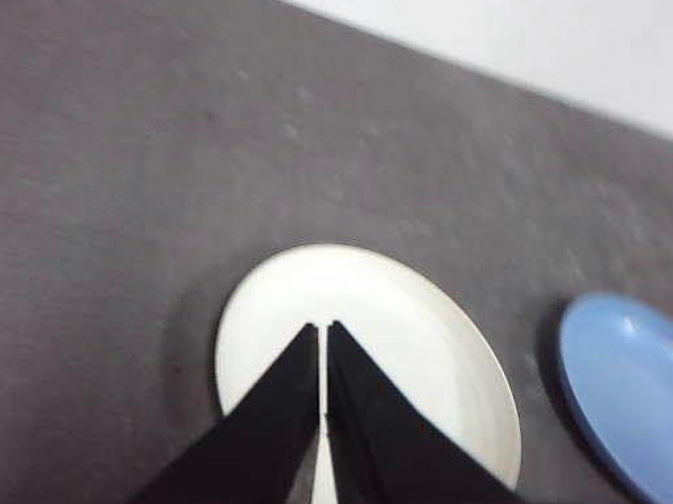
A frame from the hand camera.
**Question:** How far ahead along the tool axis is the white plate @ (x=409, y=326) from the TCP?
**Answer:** Roughly 27.1 centimetres ahead of the tips.

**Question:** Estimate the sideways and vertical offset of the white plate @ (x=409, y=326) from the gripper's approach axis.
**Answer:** Go 6.1 centimetres right and 17.1 centimetres down.

